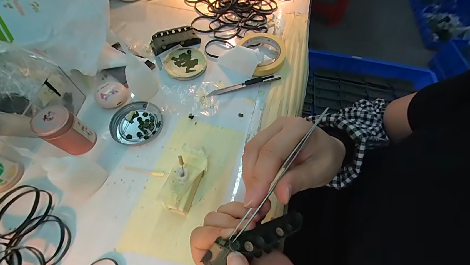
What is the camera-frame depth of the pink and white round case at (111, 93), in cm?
33.2
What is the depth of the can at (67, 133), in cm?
27.4
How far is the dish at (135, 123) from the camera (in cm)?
32.0
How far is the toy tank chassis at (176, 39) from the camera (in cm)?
41.1
